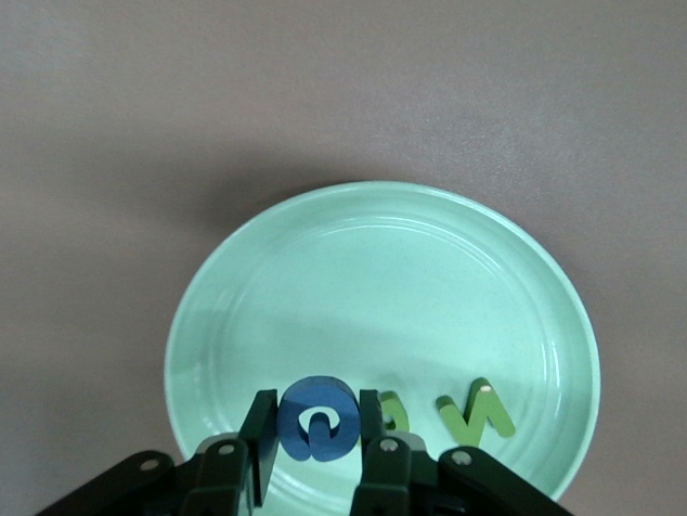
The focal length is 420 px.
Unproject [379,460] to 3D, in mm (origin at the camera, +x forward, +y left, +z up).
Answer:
(109, -9, -53)

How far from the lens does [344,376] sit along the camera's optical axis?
0.21 m

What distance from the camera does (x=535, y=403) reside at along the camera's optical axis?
202mm

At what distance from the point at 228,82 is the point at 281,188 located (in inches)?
2.08

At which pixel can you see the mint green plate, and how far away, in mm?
[386, 302], 203 mm

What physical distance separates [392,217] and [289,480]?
0.15 metres

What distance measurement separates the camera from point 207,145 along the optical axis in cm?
19.7

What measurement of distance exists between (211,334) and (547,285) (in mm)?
158

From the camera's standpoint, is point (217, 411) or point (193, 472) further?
point (217, 411)

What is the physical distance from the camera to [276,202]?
201 mm

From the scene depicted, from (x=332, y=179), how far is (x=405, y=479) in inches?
5.25

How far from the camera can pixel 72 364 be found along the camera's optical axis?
227 mm

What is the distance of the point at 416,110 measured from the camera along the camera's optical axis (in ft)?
0.61

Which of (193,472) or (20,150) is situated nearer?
(193,472)

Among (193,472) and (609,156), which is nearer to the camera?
(193,472)

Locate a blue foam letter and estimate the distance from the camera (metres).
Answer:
(318,416), 0.144 metres

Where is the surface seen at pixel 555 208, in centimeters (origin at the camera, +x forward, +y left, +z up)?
(19.1, -9.7, 2.3)

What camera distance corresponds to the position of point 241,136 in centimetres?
19.5

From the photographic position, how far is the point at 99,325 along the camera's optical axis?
22.1 centimetres
